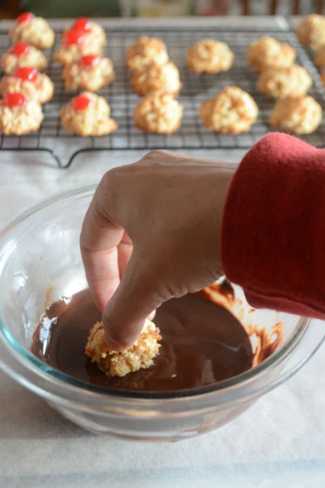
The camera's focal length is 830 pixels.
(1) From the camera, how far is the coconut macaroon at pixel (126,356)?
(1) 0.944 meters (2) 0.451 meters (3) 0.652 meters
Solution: (2) 0.451 meters
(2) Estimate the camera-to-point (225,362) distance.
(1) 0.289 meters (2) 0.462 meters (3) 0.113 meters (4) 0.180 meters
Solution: (2) 0.462 meters
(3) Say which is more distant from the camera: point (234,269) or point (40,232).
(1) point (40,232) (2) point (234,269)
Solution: (1) point (40,232)
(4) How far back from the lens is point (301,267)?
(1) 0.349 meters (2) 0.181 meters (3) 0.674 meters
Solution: (1) 0.349 meters
